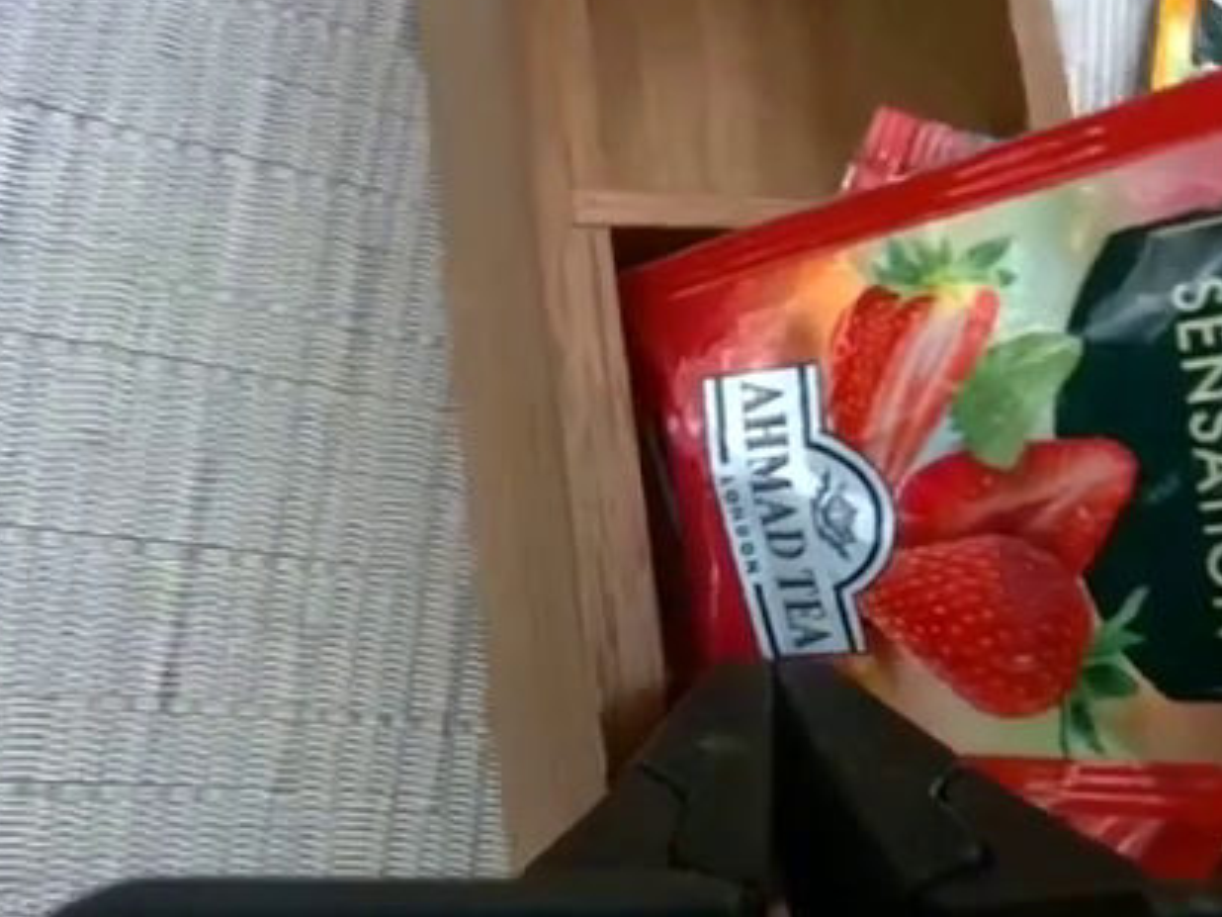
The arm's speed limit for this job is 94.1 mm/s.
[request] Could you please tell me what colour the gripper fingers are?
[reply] Black
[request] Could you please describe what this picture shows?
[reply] A red Ahmad Tea sachet with strawberries on it sits in a wooden compartment box on a woven grey surface, with gripper fingers in front of it.
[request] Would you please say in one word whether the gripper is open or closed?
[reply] Closed
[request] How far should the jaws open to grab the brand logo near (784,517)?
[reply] About 18 mm.
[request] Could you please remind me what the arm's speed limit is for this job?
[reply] The arm's speed limit for this job is 94.1 mm/s.
